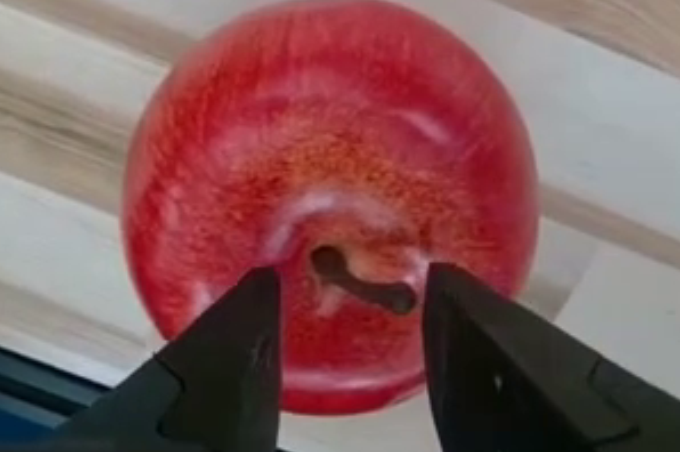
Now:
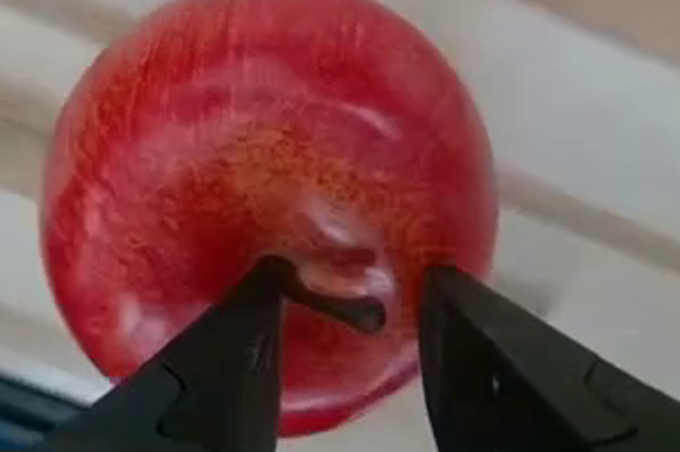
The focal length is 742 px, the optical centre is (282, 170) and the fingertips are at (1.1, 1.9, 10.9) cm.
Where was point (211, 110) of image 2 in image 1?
[273, 115]
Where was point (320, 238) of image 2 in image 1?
[369, 230]
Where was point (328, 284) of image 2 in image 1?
[375, 272]
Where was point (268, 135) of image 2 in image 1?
[322, 138]
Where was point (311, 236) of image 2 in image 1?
[361, 228]
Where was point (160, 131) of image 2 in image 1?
[228, 134]
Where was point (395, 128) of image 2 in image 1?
[441, 132]
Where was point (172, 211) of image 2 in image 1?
[236, 204]
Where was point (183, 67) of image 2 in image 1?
[249, 77]
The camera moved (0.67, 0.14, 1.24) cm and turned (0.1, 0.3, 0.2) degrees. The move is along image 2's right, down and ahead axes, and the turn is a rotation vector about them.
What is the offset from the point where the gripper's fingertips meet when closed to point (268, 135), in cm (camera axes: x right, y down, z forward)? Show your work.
In image 1: (322, 138)
Lens distortion: small
Without the rotation = (322, 138) rotated by (-0.1, -0.3, -0.2) degrees = (318, 139)
Parallax in x = 318 − 268 = 50 px
Pixels from centre = 318 − 282 = 36 px
Depth = (focal length × move right − pixels from centre × move ahead) / parallax = (742 × 0.67 − 36 × 1.24) / 50 = (497.14 − 44.64) / 50 = 452.5 / 50 = 9.1 cm
Right of the camera = (x − centre x) × depth / focal length = (268 − 282) × 9.1 / 742 = -0.2 cm
Down from the camera = (y − centre y) × depth / focal length = (135 − 170) × 9.1 / 742 = -0.4 cm
From the fingertips = (right, down, depth) − fingertips = (-0.2, -0.4, 9.1) − (1.1, 1.9, 10.9) = (-1.3, -2.3, -1.8) cm
Is that point where the fingertips would close? no
